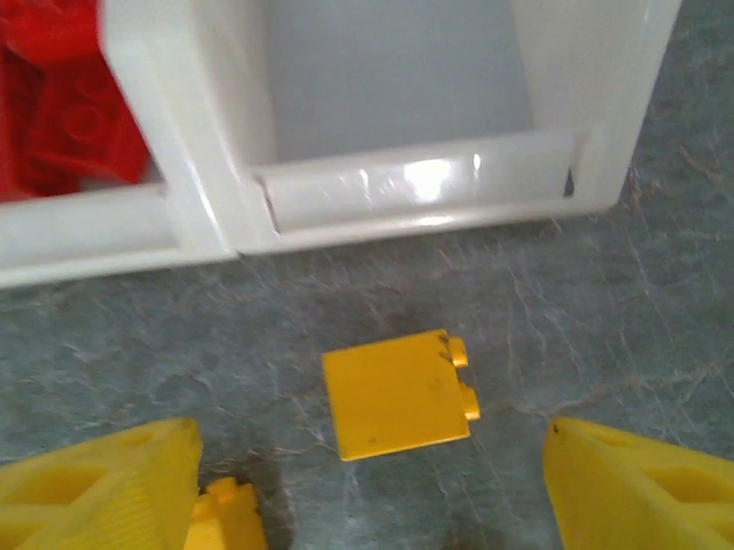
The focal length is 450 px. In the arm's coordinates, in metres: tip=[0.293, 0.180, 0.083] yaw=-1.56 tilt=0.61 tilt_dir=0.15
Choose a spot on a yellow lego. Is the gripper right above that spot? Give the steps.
Yellow lego: pixel (396, 393)
Going straight down, the gripper lands at: (385, 411)
Gap right in the picture ≈ 0.003 m
Gap up in the picture ≈ 0.006 m
Picture right, in the arm's axes = (cos(yaw), sin(yaw)) = (cos(-1.56), sin(-1.56)) = (0.011, -1.000)
Picture up, in the arm's axes = (-sin(yaw), cos(yaw)) = (1.000, 0.011)
Move = gap right × picture right + gap up × picture up = 0.003 × (0.011, -1.000) + 0.006 × (1.000, 0.011) = (0.006, -0.003) m
Goal = tip + move = (0.293, 0.180) + (0.006, -0.003) = (0.299, 0.177) m
Length of the move = √(0.006² + (-0.003)²) = 0.007 m
Lined up (within 0.02 m)? 0.007 < 0.02, so yes
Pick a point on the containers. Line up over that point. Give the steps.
Containers: pixel (413, 185)
Going straight down, the gripper lands at: (385, 411)
Gap right in the picture ≈ 0.009 m
Gap up in the picture ≈ 0.064 m
Picture right, in the arm's axes = (cos(yaw), sin(yaw)) = (cos(-1.56), sin(-1.56)) = (0.011, -1.000)
Picture up, in the arm's axes = (-sin(yaw), cos(yaw)) = (1.000, 0.011)
Move = gap right × picture right + gap up × picture up = 0.009 × (0.011, -1.000) + 0.064 × (1.000, 0.011) = (0.064, -0.008) m
Goal = tip + move = (0.293, 0.180) + (0.064, -0.008) = (0.357, 0.172) m
Length of the move = √(0.064² + (-0.008)²) = 0.064 m
Lined up before moving (within 0.02 m)? 0.064 ≥ 0.02, so no
